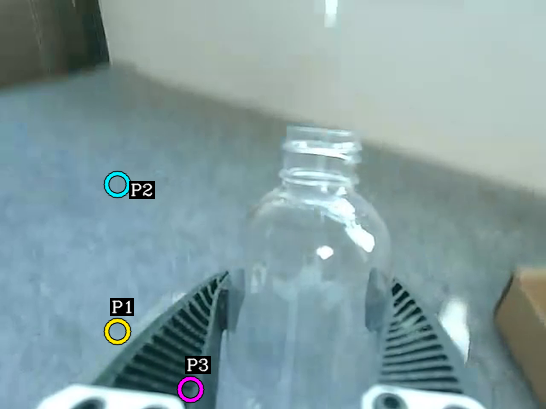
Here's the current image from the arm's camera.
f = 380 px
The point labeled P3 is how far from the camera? 4.0 in
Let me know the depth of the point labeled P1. 9.5 in
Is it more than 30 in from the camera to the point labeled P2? no
